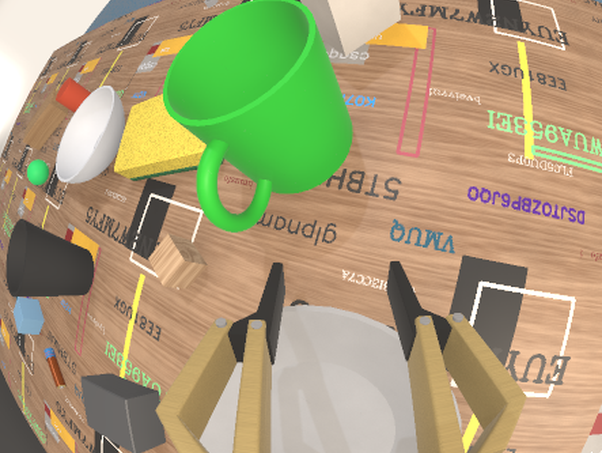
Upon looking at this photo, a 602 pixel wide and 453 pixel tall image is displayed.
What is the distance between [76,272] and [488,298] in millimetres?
336

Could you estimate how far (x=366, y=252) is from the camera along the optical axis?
17.3 centimetres

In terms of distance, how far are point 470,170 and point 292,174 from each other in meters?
0.11

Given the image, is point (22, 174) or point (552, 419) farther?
point (22, 174)

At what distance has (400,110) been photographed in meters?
0.18

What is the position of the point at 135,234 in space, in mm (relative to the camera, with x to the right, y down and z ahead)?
(-150, 11, 242)

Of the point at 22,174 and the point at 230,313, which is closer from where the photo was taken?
the point at 230,313

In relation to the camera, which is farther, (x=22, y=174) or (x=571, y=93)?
(x=22, y=174)

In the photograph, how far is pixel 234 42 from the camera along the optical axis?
0.514 ft

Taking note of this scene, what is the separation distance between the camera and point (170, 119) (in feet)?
0.72

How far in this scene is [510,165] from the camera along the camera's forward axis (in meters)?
0.15

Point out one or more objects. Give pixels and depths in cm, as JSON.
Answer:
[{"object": "cup", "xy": [46, 264], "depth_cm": 19.7}, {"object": "sponge", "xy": [156, 143], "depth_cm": 21.8}, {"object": "mug", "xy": [271, 128], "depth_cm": 12.4}, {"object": "block", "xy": [122, 411], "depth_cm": 16.6}, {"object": "cube", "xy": [177, 261], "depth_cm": 18.6}, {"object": "plate", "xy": [330, 401], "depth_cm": 15.7}]

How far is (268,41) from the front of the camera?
161 mm

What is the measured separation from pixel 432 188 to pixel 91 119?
38.1 cm

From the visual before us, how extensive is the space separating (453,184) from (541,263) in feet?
0.25

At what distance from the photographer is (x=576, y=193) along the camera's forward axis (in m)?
0.13

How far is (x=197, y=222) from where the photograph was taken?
0.22 meters

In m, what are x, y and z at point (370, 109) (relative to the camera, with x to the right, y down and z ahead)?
(0.048, -0.081, 0.192)
